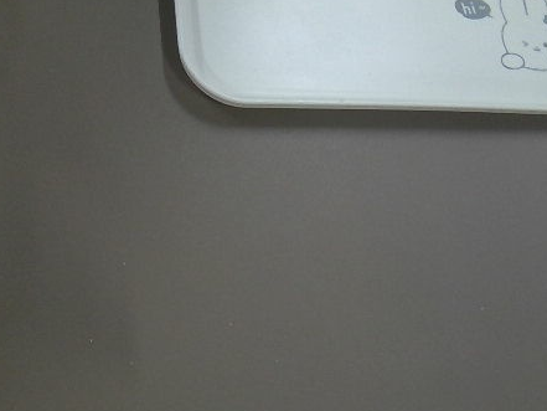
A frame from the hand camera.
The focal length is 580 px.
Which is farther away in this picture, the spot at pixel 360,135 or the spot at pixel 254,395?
The spot at pixel 360,135
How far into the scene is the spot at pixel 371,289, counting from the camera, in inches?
~12.8 in
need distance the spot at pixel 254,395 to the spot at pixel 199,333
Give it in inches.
~1.7 in
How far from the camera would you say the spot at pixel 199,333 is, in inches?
~11.5 in
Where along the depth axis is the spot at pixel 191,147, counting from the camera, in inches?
~12.5 in
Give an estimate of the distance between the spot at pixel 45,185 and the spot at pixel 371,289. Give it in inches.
~7.2 in
